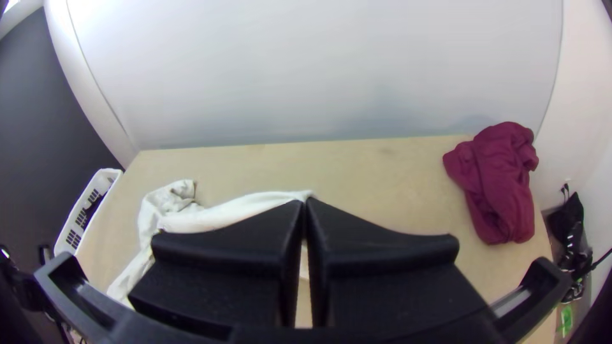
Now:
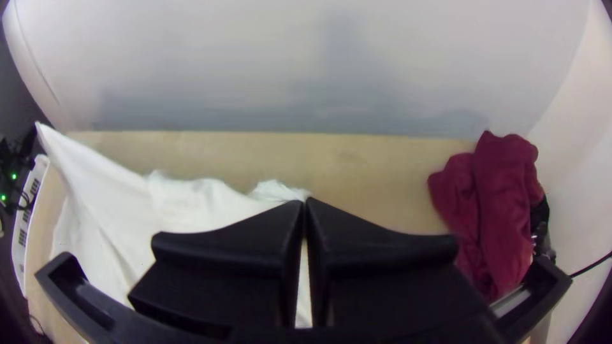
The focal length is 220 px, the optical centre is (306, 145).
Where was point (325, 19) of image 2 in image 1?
[364, 61]
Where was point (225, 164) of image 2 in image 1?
[304, 159]
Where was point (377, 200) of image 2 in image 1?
[409, 173]
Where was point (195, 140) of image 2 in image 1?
[279, 147]
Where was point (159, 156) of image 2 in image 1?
[249, 159]
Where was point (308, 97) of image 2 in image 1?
[357, 118]
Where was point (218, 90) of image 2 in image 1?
[290, 116]
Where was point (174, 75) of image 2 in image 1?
[254, 104]
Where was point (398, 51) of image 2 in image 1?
[416, 77]
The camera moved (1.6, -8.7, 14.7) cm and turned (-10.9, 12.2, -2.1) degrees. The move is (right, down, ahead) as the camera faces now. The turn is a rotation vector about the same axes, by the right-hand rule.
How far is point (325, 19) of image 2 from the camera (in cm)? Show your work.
In image 1: (364, 61)
Lens distortion: too large to triangulate
Estimated depth: about 29.9 cm
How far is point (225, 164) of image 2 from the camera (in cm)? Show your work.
In image 1: (304, 159)
Lens distortion: small
Without the rotation = (304, 159) rotated by (10.9, -12.2, 2.1) degrees = (256, 116)
Disparity in y = 116 - 164 = -48 px
Pixels from centre = 116 - 145 = -29 px
Depth = (focal length * move down - pixels from centre * move ahead) / disparity = (220 * (-8.7) - (-29) * 14.7) / (-48) = (-1914 - (-426.3)) / (-48) = -1487.7 / (-48) = 31.0 cm
